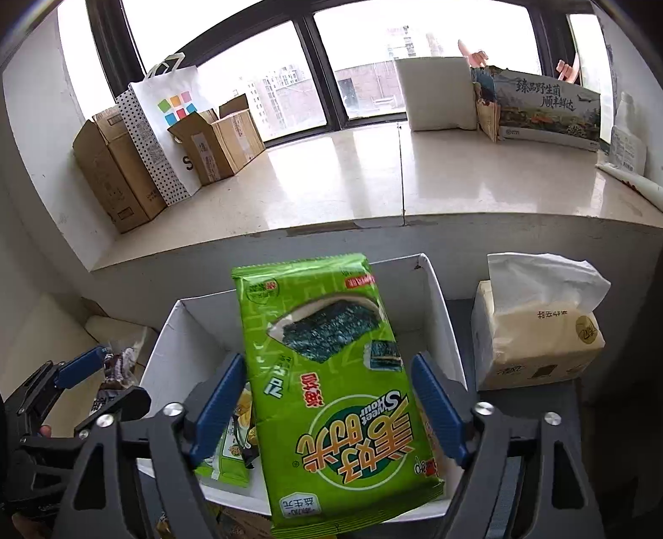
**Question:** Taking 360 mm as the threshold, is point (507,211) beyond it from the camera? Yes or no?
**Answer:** No

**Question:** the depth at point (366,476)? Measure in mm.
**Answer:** 80 mm

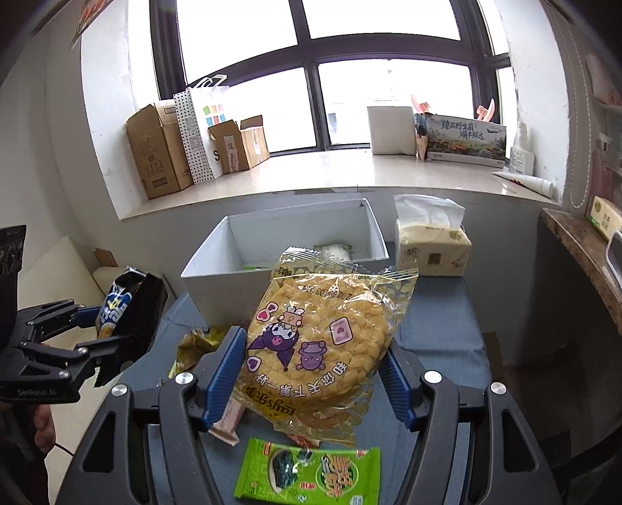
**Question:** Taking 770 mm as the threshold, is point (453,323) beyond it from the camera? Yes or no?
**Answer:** No

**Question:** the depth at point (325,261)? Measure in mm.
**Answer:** 138 mm

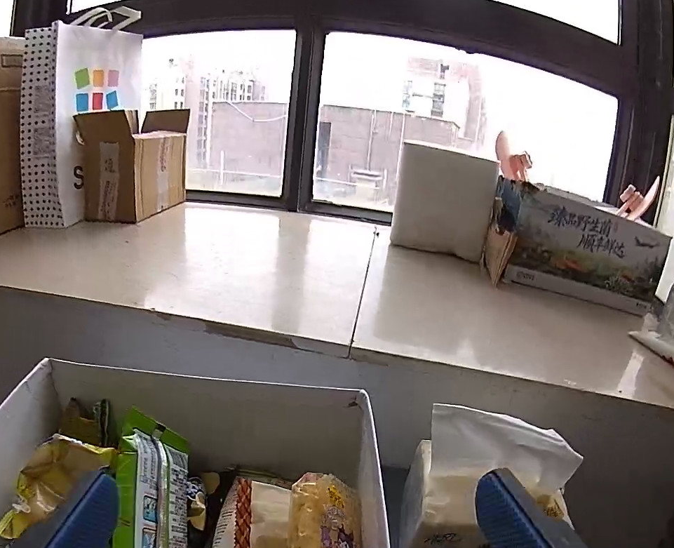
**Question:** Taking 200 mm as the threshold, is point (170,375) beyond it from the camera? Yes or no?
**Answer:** Yes

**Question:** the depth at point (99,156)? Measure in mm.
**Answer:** 693 mm

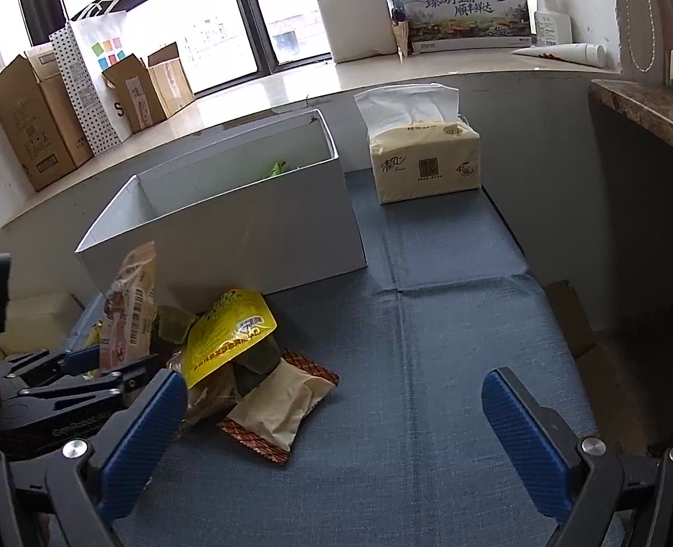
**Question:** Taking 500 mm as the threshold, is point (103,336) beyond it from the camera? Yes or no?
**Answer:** No

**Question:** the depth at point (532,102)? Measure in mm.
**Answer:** 452 mm

